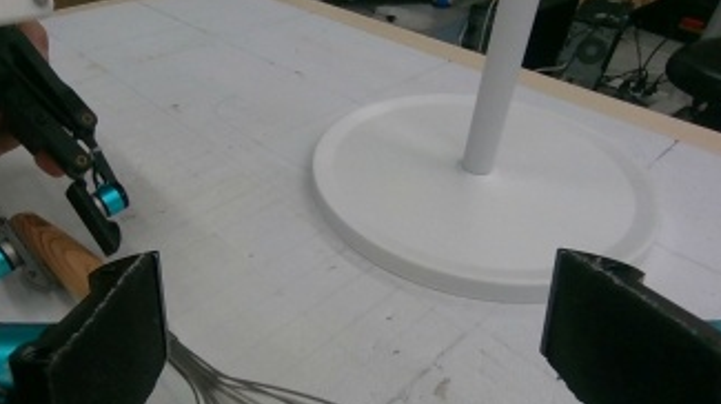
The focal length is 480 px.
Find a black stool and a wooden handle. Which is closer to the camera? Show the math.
Black stool: at (719, 67), depth ≈ 94.2 cm
Wooden handle: at (69, 260), depth ≈ 22.8 cm
Depths: 22.8 < 94.2
Closer to the camera: wooden handle
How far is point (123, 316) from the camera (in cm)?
7.8
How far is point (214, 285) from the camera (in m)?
0.24
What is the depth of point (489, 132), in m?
0.28
